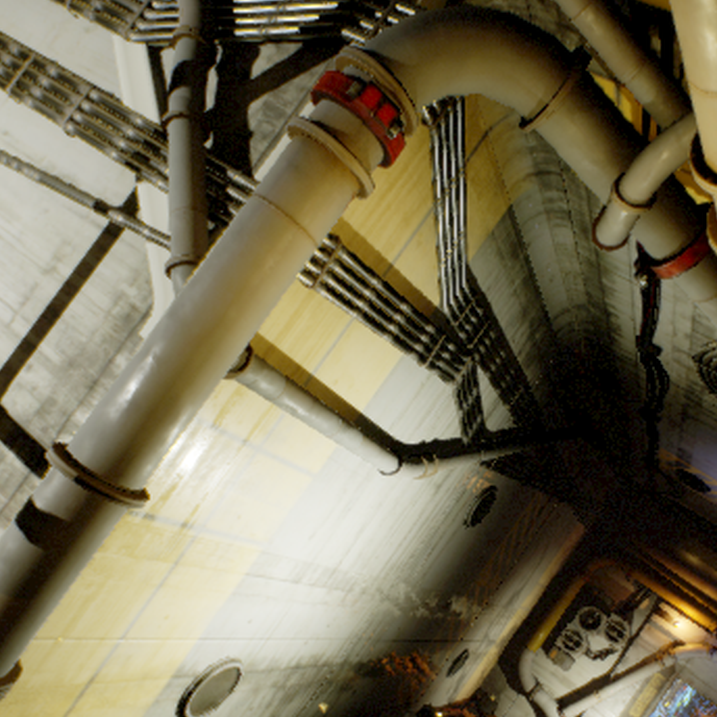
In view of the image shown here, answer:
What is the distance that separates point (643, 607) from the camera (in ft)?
60.6

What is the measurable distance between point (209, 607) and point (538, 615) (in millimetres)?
15943

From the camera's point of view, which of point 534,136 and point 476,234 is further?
point 476,234

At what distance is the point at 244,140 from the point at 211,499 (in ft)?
9.49

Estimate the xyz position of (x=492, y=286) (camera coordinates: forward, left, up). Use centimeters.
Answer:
(783, -160, 78)

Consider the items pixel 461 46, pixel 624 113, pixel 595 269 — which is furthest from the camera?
pixel 595 269

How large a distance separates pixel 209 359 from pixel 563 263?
5.49m

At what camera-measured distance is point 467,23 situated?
4.67 m

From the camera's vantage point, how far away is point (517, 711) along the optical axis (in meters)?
18.8

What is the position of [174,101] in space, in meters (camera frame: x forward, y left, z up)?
(5.53, 1.25, 1.77)

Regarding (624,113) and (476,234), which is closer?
(624,113)

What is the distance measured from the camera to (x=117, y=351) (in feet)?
17.7

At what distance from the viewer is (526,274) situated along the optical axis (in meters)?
8.29

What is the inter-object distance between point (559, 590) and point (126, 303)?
57.7ft

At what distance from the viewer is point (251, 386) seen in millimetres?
5328

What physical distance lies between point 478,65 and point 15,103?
14.4ft

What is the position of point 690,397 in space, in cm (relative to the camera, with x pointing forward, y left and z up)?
(937, -498, -57)

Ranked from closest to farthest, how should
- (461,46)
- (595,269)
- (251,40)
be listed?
(461,46) → (251,40) → (595,269)

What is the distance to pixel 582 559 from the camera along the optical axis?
19.3 m

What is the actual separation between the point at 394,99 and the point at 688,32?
84.1 inches

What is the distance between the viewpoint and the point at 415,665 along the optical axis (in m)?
13.1

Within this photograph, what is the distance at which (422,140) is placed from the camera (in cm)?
584

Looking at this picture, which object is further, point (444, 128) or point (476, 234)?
point (476, 234)
